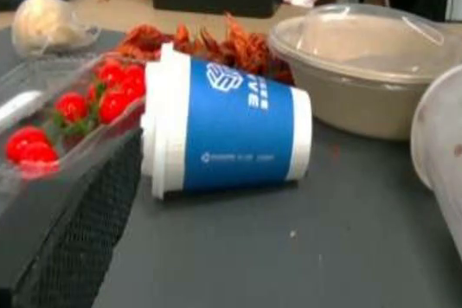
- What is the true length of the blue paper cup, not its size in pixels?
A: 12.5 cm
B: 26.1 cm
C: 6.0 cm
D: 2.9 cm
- A
